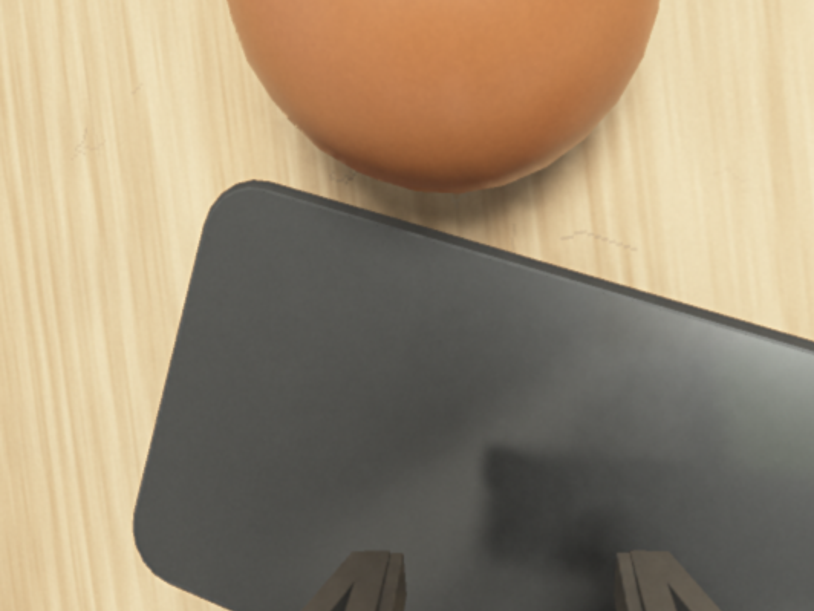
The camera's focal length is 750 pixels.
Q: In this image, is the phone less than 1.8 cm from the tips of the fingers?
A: no
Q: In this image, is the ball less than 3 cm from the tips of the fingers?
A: no
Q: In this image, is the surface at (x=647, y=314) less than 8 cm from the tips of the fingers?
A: yes
